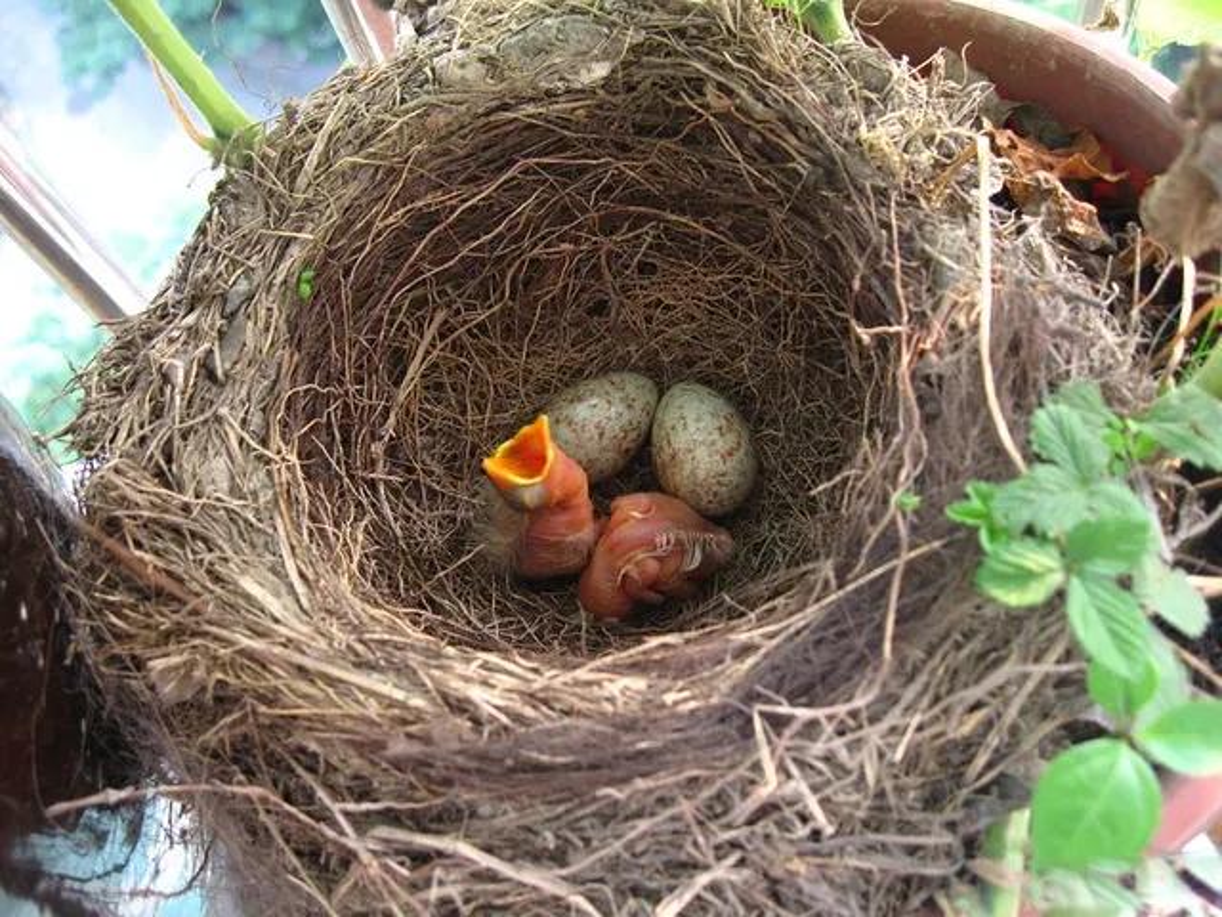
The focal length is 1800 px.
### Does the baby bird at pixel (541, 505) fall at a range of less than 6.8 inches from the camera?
No

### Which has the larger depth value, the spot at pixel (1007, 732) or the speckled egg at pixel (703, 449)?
The speckled egg at pixel (703, 449)

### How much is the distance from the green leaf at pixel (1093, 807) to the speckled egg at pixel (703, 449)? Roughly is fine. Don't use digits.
Five inches

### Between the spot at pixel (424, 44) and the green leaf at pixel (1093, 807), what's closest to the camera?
The green leaf at pixel (1093, 807)

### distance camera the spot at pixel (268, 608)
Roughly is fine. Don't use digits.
Twelve inches

